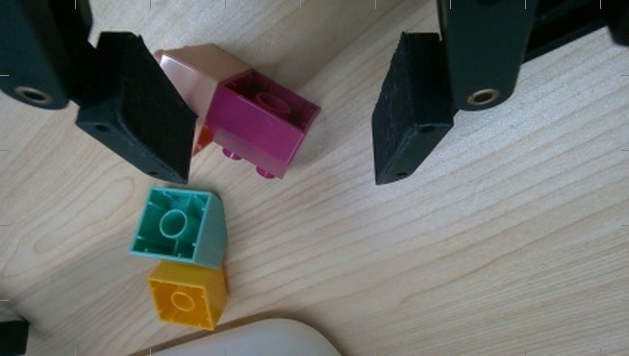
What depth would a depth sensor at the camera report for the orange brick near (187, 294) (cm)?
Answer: 16.2 centimetres.
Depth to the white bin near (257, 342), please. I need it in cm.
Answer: 16.3 centimetres.
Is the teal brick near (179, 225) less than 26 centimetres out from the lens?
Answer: Yes.
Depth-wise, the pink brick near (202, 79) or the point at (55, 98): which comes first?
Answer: The point at (55, 98).
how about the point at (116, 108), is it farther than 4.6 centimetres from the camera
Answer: Yes.
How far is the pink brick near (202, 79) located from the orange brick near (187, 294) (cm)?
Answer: 11.8 centimetres.
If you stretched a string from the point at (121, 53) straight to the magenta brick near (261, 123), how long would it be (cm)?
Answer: 3.7 centimetres.
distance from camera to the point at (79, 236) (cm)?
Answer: 19.0 centimetres.
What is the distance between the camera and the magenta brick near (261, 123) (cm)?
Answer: 9.2 centimetres.
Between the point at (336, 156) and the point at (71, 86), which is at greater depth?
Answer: The point at (336, 156).
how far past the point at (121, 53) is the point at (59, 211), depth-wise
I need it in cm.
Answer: 11.4 centimetres.
